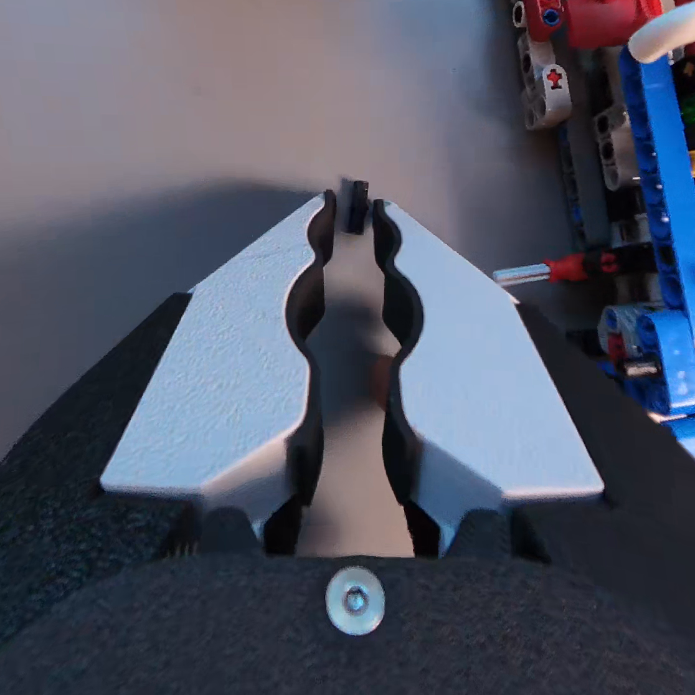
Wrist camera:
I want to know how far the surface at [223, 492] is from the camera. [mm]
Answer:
about 69 mm
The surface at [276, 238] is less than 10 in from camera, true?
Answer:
yep
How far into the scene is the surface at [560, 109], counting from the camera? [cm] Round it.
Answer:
about 14 cm
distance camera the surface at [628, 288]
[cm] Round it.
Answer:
about 15 cm
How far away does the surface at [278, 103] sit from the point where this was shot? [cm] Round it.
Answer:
about 14 cm
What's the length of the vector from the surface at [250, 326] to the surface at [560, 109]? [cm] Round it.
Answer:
about 11 cm
